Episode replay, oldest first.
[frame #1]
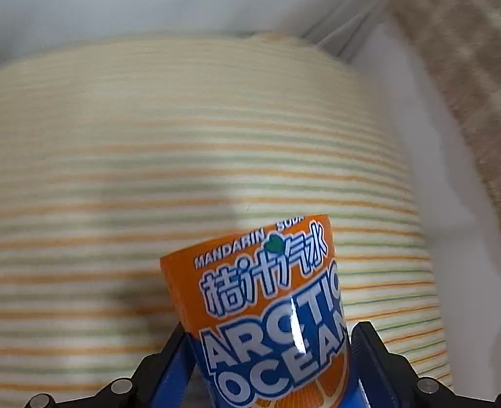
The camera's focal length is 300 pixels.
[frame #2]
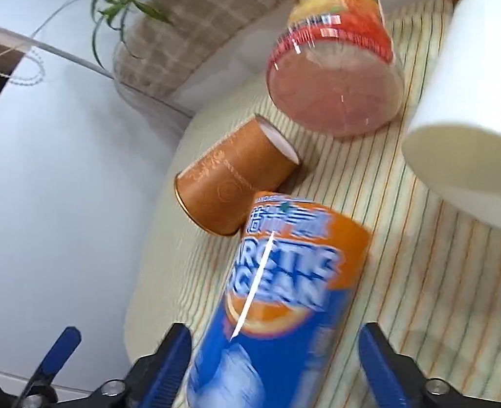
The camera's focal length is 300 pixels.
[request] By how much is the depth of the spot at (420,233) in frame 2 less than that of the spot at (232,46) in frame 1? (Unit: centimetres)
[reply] 6.3 centimeters
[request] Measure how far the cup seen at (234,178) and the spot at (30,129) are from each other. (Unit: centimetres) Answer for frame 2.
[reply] 47.0 centimeters
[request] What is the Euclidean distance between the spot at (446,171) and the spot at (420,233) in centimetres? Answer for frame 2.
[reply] 5.0 centimeters
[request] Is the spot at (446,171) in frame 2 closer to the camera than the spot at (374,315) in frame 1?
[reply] Yep
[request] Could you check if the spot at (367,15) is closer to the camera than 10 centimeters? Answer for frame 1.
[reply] Nope
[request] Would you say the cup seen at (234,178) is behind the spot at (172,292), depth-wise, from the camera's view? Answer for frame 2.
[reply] Nope
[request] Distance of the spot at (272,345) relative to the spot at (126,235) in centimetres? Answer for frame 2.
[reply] 49.9 centimeters
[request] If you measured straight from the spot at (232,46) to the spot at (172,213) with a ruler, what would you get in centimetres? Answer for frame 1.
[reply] 13.3 centimeters
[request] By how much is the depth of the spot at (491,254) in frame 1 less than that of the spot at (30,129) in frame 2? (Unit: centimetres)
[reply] 28.6 centimeters
